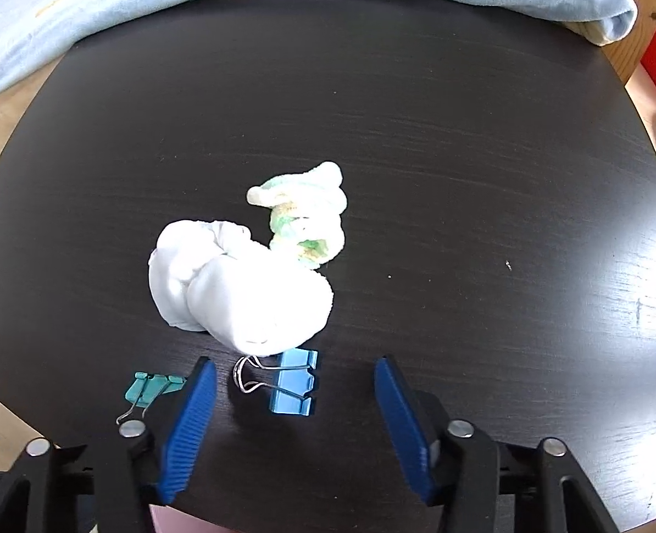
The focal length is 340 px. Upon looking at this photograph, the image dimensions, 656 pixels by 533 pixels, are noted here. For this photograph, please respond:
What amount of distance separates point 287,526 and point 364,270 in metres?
0.113

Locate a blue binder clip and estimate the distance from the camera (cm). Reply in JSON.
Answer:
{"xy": [294, 388], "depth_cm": 12.1}

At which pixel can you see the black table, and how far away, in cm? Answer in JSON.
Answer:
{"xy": [459, 144], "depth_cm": 15.7}

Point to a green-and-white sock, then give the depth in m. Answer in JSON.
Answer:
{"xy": [305, 210], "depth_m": 0.119}

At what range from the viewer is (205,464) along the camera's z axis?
4.61 inches

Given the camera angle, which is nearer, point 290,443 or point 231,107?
point 290,443

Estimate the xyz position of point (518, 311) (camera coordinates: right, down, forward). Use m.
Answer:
(0.083, 0.018, 0.128)

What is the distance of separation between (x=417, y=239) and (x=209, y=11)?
277 mm

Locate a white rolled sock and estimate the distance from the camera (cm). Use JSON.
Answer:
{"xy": [234, 292], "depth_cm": 9.8}

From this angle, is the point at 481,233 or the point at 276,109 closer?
the point at 481,233

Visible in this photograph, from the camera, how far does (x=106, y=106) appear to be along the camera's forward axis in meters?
0.199

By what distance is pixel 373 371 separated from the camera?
126 mm

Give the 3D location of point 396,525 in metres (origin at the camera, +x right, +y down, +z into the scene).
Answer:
(0.031, 0.102, 0.104)

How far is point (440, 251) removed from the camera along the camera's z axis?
0.139 metres

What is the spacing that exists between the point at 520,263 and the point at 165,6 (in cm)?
37.7

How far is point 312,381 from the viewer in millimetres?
124

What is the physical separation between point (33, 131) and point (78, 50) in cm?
13.6

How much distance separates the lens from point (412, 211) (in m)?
0.147

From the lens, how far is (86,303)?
0.478 ft

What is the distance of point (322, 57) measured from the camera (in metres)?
0.187

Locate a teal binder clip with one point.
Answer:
(151,388)

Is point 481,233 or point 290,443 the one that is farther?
point 481,233
